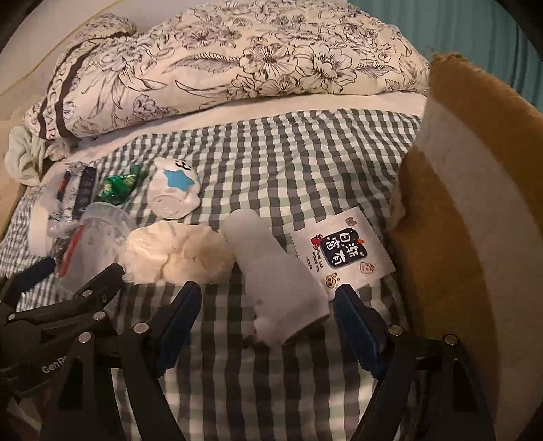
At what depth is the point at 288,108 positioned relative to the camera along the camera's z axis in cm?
33.9

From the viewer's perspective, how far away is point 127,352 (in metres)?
0.052

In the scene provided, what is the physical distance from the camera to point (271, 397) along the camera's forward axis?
0.322 feet

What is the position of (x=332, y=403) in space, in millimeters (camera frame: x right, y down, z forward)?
(37, 109, 90)

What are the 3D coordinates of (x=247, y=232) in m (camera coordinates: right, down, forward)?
(-0.016, 0.008, 0.148)

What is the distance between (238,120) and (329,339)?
0.323 metres

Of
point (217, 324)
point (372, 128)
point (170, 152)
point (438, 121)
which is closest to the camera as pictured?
point (438, 121)

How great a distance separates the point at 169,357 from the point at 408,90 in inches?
25.53

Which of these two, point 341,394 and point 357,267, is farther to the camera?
point 357,267

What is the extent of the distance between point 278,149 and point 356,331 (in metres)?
0.220

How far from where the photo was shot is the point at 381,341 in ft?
0.207

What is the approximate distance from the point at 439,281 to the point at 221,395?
5.52 inches

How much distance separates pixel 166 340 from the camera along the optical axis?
0.219 feet

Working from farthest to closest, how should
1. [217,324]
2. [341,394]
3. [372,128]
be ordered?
[372,128]
[217,324]
[341,394]

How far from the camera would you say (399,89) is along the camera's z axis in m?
0.384

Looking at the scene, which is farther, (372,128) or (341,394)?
(372,128)

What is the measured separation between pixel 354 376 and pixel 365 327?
0.059m

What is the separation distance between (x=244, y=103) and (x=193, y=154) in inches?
7.04

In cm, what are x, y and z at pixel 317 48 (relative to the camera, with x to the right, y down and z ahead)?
(8.8, -33.0, 30.7)

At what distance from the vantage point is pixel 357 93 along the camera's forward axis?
1.223 ft

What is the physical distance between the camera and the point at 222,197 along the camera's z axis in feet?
0.681

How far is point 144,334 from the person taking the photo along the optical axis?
6.3cm

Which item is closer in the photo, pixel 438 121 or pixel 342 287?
pixel 438 121
